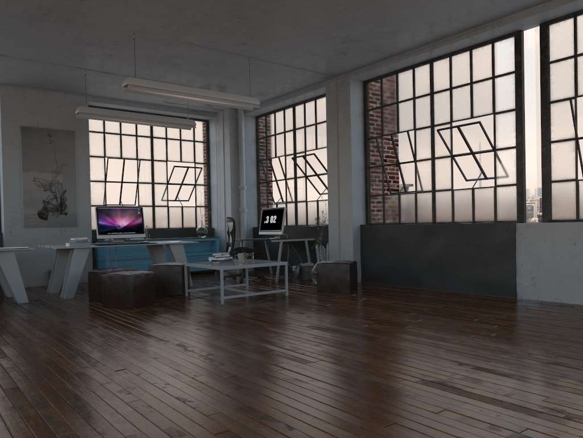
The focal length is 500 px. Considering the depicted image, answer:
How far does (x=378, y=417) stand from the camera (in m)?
2.39

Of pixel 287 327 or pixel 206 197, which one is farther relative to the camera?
pixel 206 197

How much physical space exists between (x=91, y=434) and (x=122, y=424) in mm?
154

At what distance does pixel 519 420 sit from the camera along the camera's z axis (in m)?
2.33

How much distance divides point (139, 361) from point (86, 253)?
3897 mm

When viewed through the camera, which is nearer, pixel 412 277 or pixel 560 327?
pixel 560 327

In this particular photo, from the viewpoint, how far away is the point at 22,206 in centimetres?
822

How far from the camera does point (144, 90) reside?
19.6ft

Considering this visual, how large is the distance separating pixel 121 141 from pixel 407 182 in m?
5.43

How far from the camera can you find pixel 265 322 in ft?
15.8

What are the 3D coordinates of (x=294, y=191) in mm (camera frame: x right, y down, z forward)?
(59, -779, 9437)

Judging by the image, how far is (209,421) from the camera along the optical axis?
2396 millimetres

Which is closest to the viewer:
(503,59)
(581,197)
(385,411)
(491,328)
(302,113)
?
(385,411)

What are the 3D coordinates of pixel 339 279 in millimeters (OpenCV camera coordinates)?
(637, 616, 6762)

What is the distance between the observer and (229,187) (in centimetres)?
1007

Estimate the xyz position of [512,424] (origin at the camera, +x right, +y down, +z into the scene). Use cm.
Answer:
(100, 86, 228)

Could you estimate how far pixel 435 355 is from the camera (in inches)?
137

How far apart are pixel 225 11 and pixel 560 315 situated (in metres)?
4.64

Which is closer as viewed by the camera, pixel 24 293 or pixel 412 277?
pixel 24 293

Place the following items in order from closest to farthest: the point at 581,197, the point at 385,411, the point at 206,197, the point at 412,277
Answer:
the point at 385,411
the point at 581,197
the point at 412,277
the point at 206,197

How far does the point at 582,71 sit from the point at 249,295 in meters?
4.53

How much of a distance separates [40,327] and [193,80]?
471cm

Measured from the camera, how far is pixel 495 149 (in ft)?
20.6
